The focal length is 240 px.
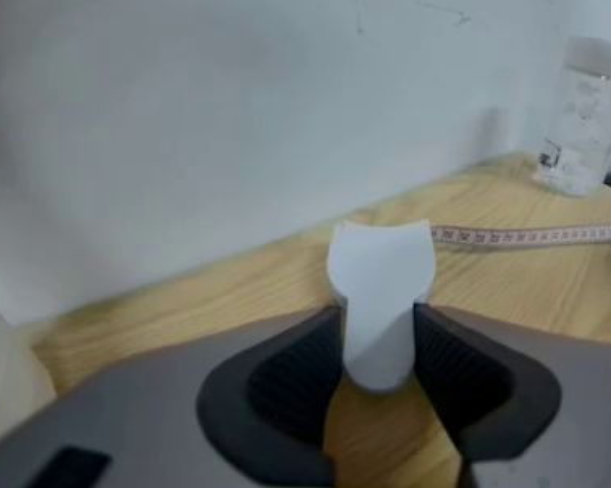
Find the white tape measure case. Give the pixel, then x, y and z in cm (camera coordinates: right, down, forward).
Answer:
[380,307], at (3.2, 2.9, 10.6)

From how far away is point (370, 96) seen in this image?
0.136 m

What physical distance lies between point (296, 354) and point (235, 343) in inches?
0.75

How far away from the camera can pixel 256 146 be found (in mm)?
135

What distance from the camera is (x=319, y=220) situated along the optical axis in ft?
0.584

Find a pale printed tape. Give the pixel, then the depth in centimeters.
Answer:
(545,235), 12.2 centimeters

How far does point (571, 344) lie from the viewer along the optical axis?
0.043 meters

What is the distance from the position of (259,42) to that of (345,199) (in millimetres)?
117

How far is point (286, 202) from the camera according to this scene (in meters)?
0.162

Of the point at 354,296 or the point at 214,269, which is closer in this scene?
the point at 354,296

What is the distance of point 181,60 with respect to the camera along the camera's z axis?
3.87 inches

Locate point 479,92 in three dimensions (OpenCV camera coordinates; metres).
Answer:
(0.156, -0.137, 0.157)

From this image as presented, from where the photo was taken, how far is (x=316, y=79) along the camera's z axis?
122mm

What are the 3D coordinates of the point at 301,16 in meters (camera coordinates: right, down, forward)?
(-0.010, -0.120, 0.098)

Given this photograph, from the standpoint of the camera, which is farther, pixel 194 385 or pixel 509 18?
pixel 509 18

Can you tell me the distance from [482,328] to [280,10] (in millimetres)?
171

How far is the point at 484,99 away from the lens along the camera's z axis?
0.536 ft

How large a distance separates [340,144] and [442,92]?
0.100 metres

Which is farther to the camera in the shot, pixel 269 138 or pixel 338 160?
pixel 338 160
